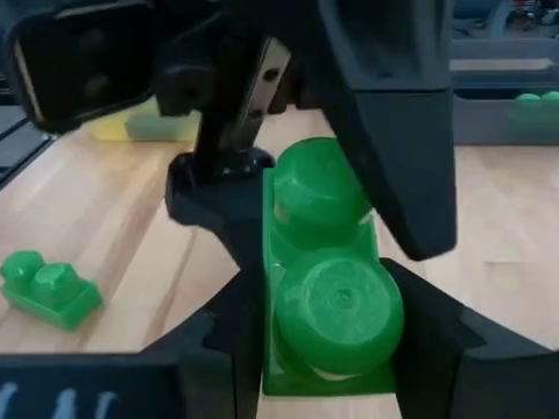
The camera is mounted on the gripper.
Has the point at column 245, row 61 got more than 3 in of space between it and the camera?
Yep
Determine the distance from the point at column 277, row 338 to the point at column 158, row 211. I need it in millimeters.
293 mm
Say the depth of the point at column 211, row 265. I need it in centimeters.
29.4 cm
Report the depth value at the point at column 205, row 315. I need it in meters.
0.072 m
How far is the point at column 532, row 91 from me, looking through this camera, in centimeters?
45.8 cm
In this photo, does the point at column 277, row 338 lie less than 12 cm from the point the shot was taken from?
Yep
